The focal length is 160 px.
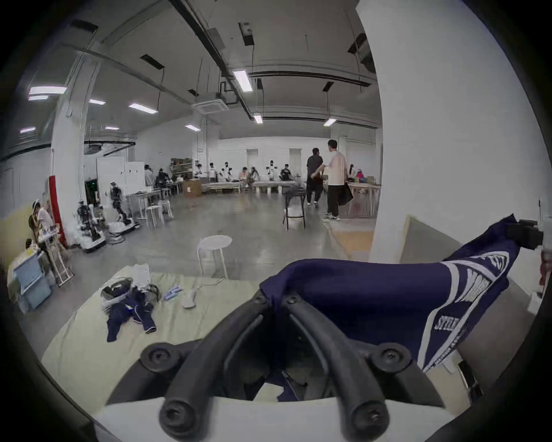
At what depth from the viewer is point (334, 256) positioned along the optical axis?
206.0cm

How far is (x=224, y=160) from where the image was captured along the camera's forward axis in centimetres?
666.3

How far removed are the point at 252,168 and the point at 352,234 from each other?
5319mm

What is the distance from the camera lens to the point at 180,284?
2.639 feet

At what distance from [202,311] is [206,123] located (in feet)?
26.21

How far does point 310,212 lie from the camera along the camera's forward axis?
412.0 cm

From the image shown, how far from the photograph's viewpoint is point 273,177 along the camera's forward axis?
6.81 metres

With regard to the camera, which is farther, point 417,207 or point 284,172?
point 284,172

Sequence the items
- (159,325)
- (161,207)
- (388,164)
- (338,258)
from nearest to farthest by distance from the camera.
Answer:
(159,325)
(388,164)
(338,258)
(161,207)

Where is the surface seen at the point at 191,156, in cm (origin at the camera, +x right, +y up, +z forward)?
(-395.3, 306.7, 662.3)

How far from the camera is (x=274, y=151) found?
6503 millimetres

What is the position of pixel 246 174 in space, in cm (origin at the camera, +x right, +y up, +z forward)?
(-126.8, 200.8, 676.5)

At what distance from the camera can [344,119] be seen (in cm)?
613.3

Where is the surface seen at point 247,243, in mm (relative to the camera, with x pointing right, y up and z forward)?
(-448, -344, 2487)

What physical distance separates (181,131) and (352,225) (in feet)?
26.85

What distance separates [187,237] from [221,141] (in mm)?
5438

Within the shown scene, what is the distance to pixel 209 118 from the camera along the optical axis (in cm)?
620.7

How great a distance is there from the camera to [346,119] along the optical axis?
20.064 feet

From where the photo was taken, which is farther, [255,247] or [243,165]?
[243,165]

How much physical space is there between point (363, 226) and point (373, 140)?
18.062 feet

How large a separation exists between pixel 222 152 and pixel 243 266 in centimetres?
621.2

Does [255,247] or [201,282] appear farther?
[255,247]

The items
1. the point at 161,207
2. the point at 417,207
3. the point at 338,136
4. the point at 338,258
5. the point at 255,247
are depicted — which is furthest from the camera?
the point at 338,136
